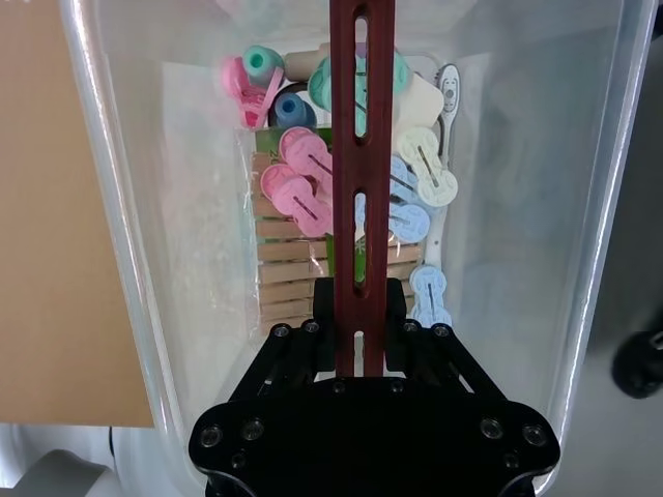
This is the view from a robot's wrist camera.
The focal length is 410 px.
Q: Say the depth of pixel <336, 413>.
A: About 0.113 meters from the camera.
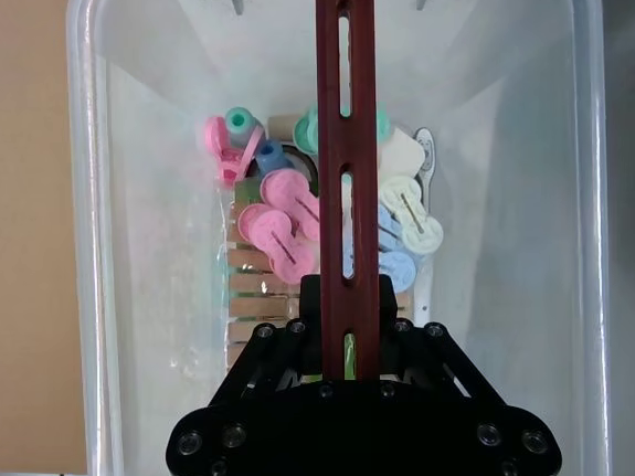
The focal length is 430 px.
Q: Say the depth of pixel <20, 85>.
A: About 0.365 meters from the camera.
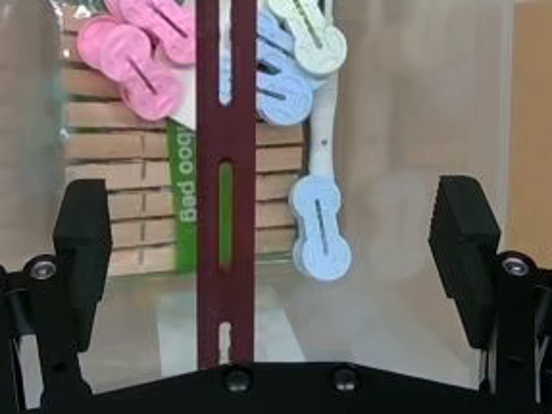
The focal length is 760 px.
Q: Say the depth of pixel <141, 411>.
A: About 0.120 meters from the camera.
